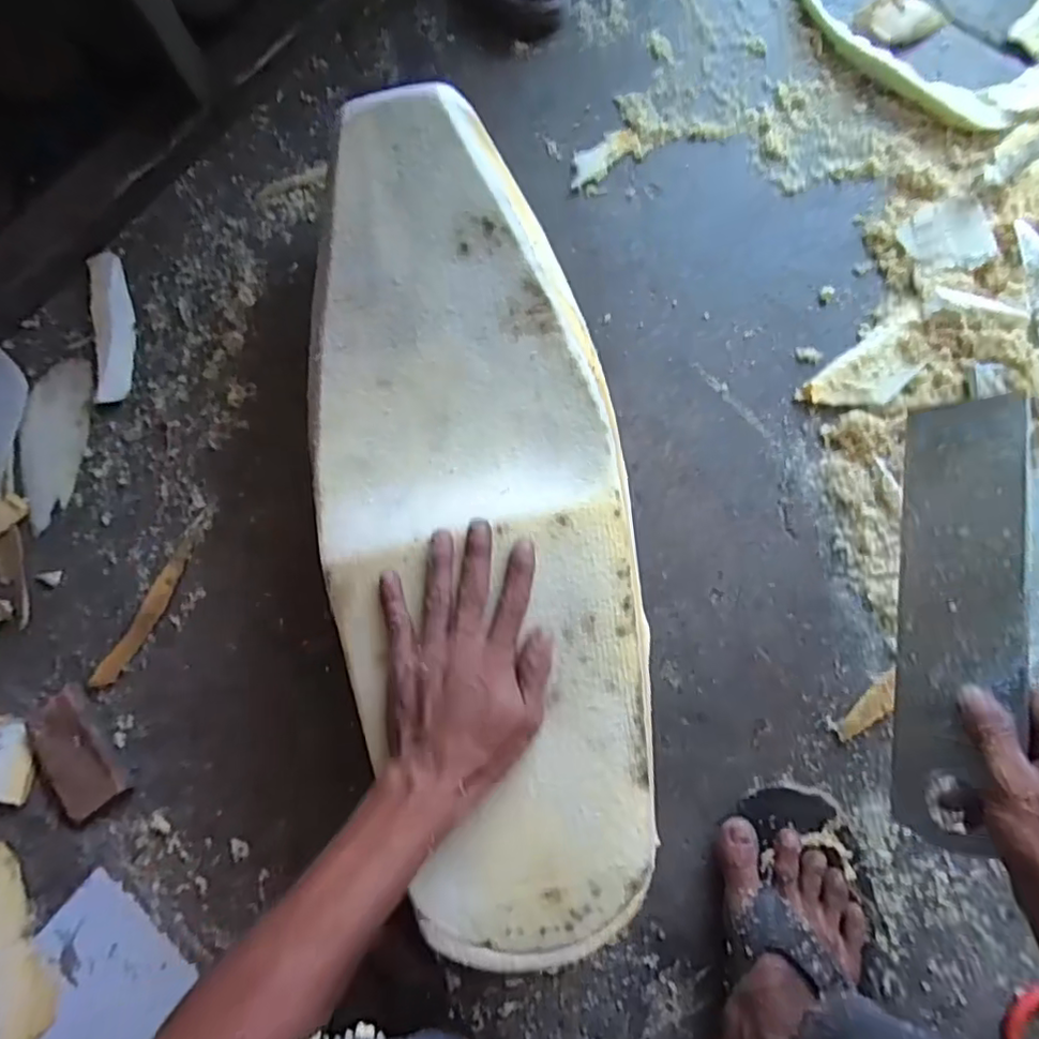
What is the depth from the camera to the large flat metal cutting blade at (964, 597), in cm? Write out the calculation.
Opposite edges: (985, 396), (964, 855)
Actual size across the view ≈ 31.6 cm
Apparent size = √((985 - 964)² + (855 - 396)²) = 459 px
Focal length ≈ 640 px
Distance = focal length × actual size / apparent size = 640 × 31.6 / 459 = 44.1 cm
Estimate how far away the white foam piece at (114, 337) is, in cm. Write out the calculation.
Opposite edges: (108, 250), (117, 403)
Actual size across the view ≈ 16.6 cm
Apparent size = √((117 - 108)² + (403 - 250)²) = 153 px
Distance = focal length × actual size / apparent size = 640 × 16.6 / 153 = 69.4 cm
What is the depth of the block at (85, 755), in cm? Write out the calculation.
Opposite edges: (47, 700), (107, 805)
Actual size across the view ≈ 11.2 cm
Apparent size = √((107 - 47)² + (805 - 700)²) = 121 px
Distance = focal length × actual size / apparent size = 640 × 11.2 / 121 = 59.2 cm
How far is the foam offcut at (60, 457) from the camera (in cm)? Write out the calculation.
Opposite edges: (70, 358), (35, 534)
Actual size across the view ≈ 18.9 cm
Apparent size = √((70 - 35)² + (534 - 358)²) = 179 px
Distance = focal length × actual size / apparent size = 640 × 18.9 / 179 = 67.6 cm
